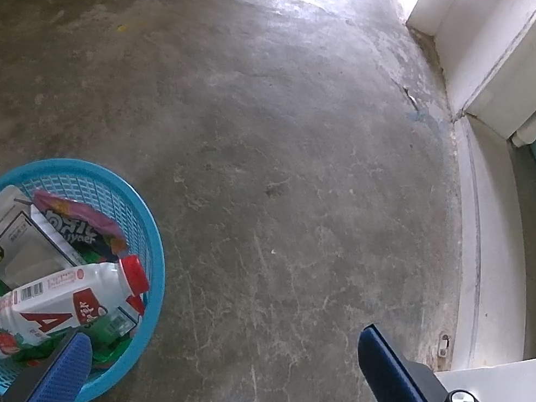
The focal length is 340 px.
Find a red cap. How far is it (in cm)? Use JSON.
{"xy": [133, 271], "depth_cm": 30.4}
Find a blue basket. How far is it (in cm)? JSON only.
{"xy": [78, 180], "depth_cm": 34.9}
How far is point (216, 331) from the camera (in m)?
0.454
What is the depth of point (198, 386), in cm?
42.3
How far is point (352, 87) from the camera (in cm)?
65.8
